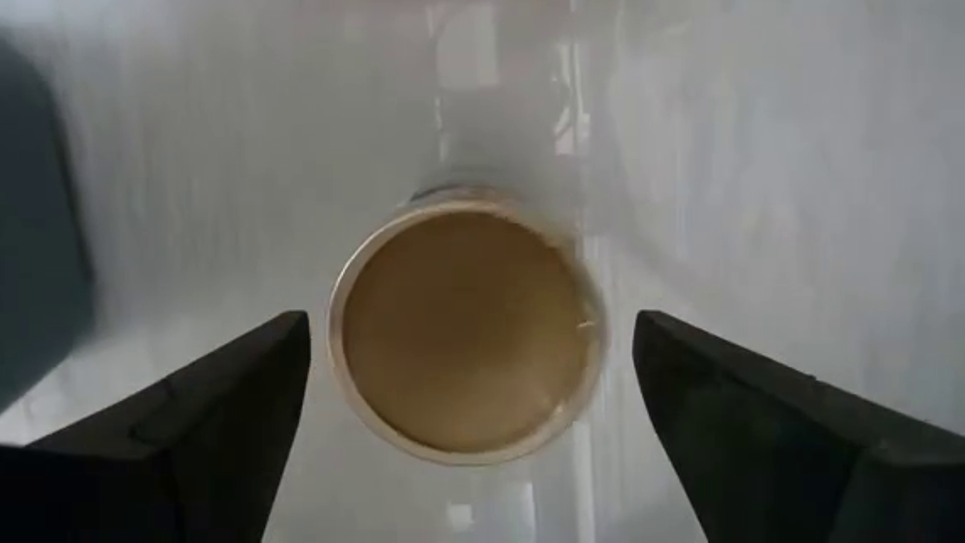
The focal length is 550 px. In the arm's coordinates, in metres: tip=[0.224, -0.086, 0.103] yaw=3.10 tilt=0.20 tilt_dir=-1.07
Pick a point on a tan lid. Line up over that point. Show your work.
Tan lid: pixel (465, 327)
Spot straight below the gripper: (478, 337)
Offset right in the image ≈ -0.002 m
Offset up in the image ≈ 0.002 m
Image right, in the arm's axes = (cos(yaw), sin(yaw)) = (cos(3.10), sin(3.10)) = (-0.999, 0.042)
Image up, in the arm's axes = (-sin(yaw), cos(yaw)) = (-0.042, -0.999)
Move = offset right × image right + offset up × image up = -0.002 × (-0.999, 0.042) + 0.002 × (-0.042, -0.999) = (0.002, -0.002) m
Target = tip + move = (0.224, -0.086) + (0.002, -0.002) = (0.226, -0.088) m
Distance to move = √(0.002² + (-0.002)²) = 0.003 m
Lined up already (within 0.02 m)? 0.003 < 0.02, so yes
